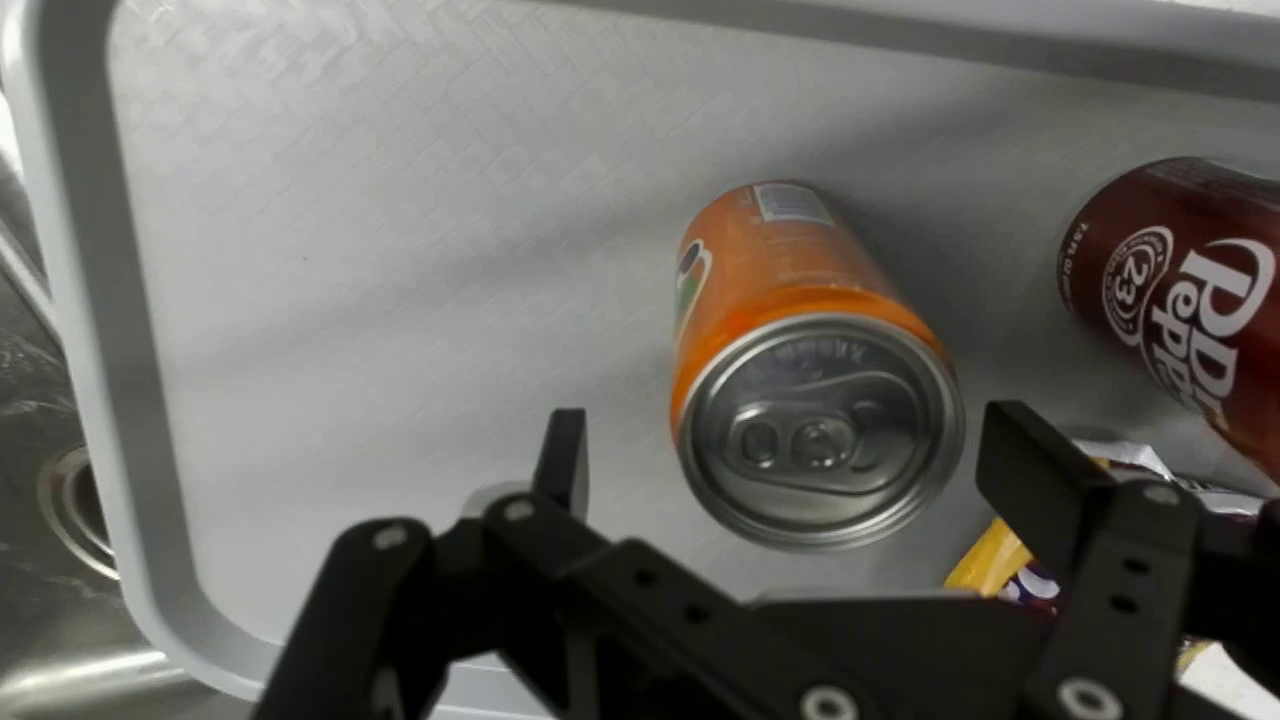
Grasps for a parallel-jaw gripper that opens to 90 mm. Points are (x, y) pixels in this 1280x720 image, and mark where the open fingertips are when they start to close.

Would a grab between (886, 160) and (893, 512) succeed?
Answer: Yes

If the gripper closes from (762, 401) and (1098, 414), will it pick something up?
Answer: No

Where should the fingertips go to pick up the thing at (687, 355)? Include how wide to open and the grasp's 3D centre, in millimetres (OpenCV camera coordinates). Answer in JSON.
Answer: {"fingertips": [[638, 413], [979, 320]], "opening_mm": 78, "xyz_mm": [35, 2, 166]}

